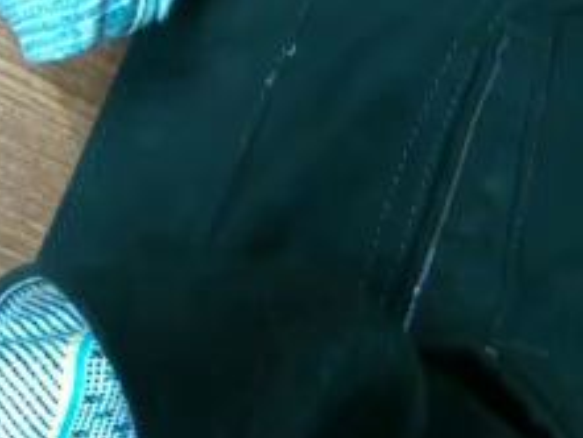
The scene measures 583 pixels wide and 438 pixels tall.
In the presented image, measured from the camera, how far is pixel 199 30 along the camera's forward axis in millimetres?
207

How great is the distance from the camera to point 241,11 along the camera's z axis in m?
0.210

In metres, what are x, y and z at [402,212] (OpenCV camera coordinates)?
(0.028, -0.001, 0.222)

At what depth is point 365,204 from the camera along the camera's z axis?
8.67 inches

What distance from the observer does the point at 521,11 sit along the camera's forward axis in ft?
0.747

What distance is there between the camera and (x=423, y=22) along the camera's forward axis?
0.727ft

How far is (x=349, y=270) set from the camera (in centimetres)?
22.0

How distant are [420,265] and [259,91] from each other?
0.199 ft

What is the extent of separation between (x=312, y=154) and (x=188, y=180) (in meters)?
0.032

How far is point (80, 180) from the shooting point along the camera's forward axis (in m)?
0.202

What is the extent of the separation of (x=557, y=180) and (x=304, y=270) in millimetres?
72

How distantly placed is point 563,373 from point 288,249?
8.4cm

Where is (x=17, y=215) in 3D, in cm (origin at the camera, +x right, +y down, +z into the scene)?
(-6.6, -0.1, 20.0)

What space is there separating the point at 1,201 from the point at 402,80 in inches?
4.07

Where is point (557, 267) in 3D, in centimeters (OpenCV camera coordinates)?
(7.0, 1.3, 23.5)

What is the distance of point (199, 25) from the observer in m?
0.207

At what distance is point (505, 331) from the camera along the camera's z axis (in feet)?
0.762
